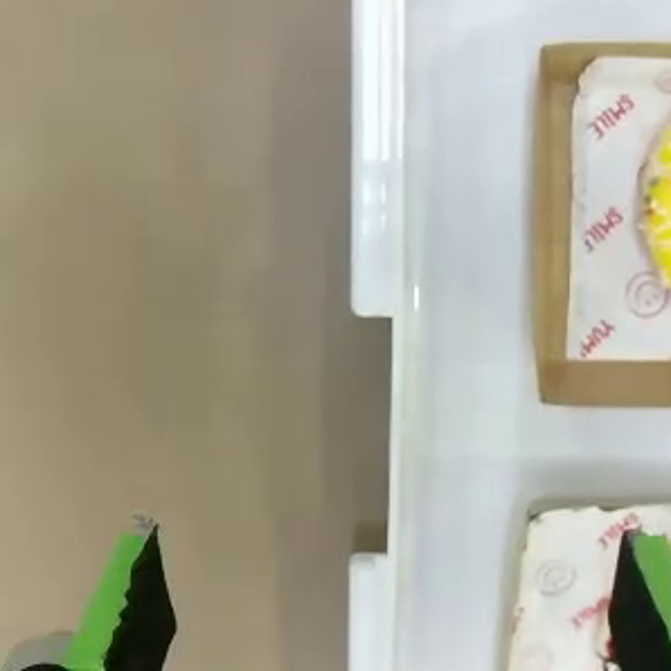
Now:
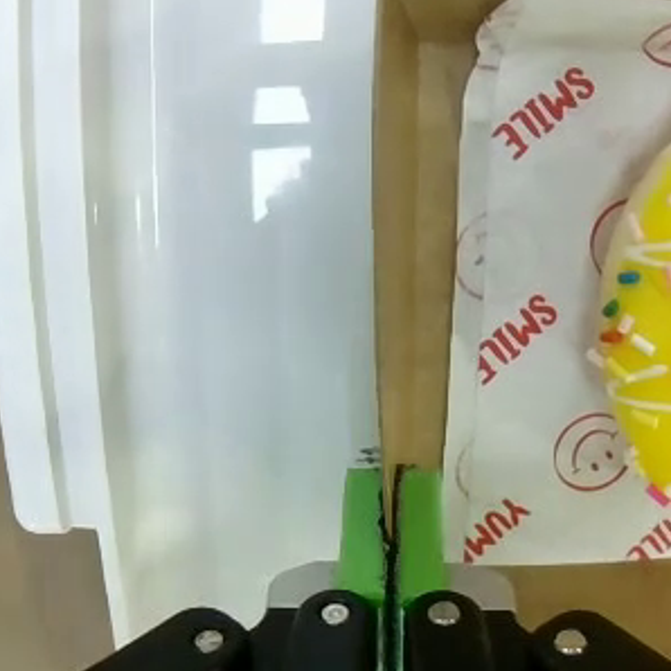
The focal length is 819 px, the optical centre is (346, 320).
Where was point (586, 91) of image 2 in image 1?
[630, 105]
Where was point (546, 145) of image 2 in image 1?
[612, 132]
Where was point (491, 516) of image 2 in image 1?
[595, 330]
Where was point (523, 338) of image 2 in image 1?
[606, 230]
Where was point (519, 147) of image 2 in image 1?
[599, 133]
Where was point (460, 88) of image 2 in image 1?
[571, 105]
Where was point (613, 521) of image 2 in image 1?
[660, 334]
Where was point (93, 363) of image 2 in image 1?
[400, 229]
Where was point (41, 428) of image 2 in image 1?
[373, 261]
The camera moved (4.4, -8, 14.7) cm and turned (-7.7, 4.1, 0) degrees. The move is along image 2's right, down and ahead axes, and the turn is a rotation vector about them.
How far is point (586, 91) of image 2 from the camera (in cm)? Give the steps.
Match in image 1: (630, 105)
Lens distortion: too large to triangulate
Estimated depth ≈ 14.2 cm
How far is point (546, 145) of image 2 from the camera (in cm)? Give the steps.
Match in image 1: (612, 132)
Lens distortion: too large to triangulate
Estimated depth ≈ 14.5 cm
